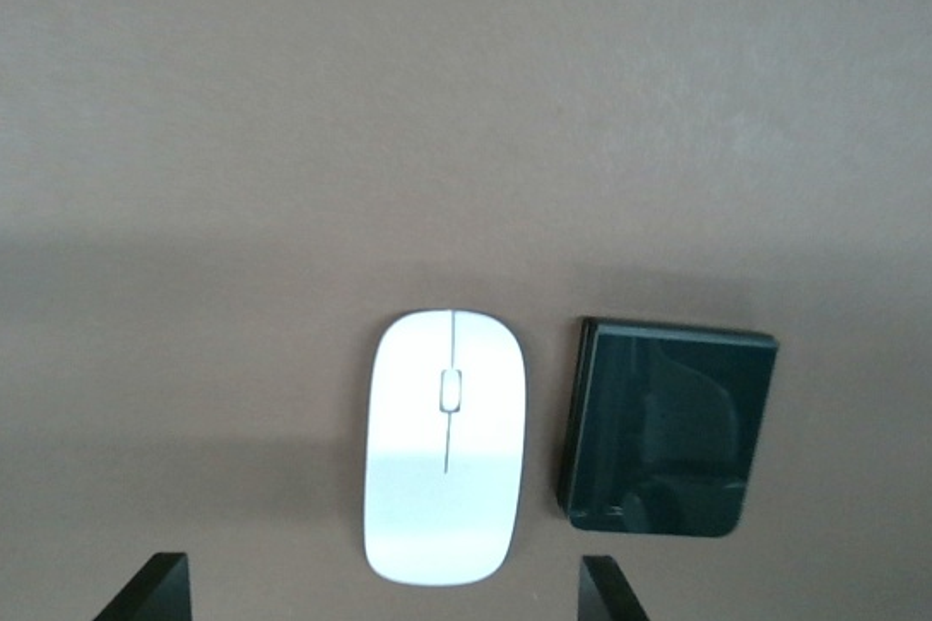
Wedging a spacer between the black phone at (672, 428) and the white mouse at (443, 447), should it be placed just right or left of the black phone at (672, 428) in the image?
left
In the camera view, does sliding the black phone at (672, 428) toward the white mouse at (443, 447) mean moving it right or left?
left
